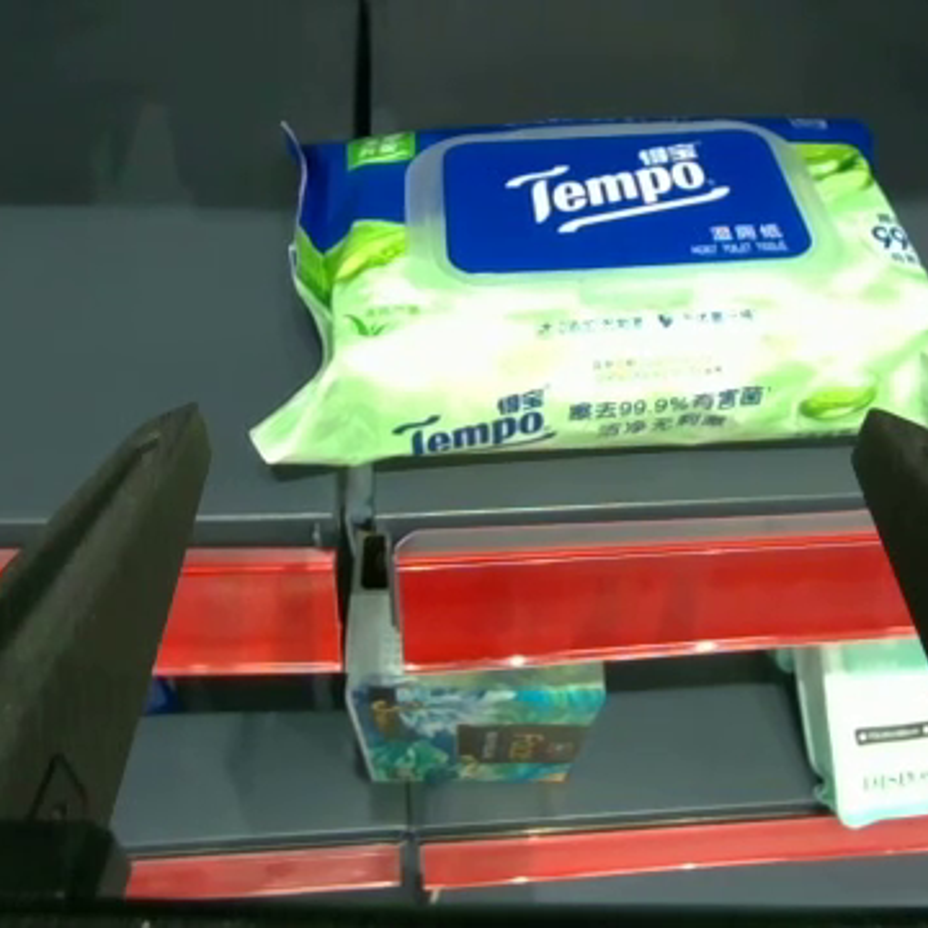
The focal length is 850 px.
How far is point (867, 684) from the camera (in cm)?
56.9
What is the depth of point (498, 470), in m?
0.240
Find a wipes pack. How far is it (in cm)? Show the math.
Location: (589, 284)
Endpoints: (306, 300), (924, 271)
Span in pixels = sqrt((924 - 306)^2 + (300 - 271)^2) = 619 px
Physical span ≈ 16.6 cm
Distance from the camera = focal length * physical span / span in pixels = 850 * 16.6 / 619 = 22.8 cm
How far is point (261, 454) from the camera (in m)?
0.221
